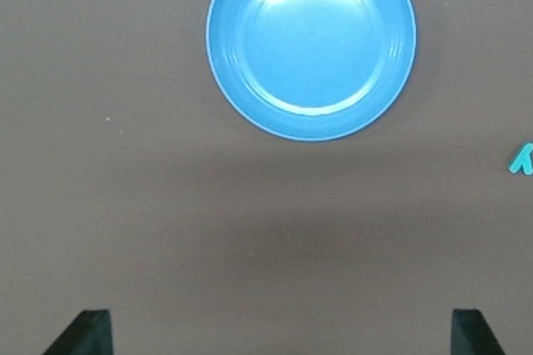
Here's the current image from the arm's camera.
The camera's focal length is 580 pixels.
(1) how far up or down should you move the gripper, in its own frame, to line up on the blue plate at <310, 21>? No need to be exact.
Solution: 11 cm up
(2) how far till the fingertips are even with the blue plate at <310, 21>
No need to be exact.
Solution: Approximately 40 cm
